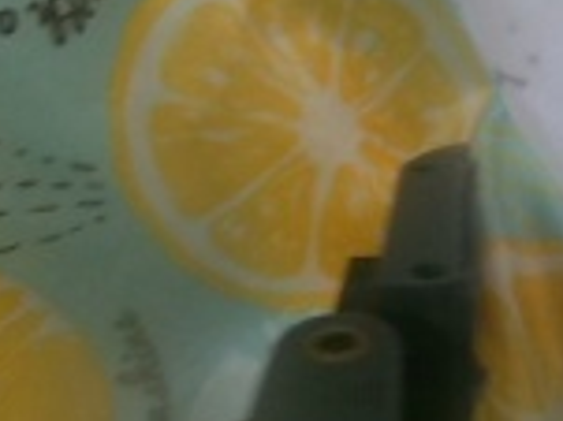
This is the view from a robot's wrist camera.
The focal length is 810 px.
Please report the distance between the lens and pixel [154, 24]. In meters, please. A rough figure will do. Around 0.15 meters.
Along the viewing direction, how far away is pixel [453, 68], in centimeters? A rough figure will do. Around 14 centimeters.
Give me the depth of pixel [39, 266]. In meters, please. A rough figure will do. Around 0.15 meters.
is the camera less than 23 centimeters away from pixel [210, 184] Yes.
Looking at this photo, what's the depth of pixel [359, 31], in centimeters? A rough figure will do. Around 14 centimeters.
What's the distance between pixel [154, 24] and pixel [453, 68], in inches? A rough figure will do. Around 2 inches.
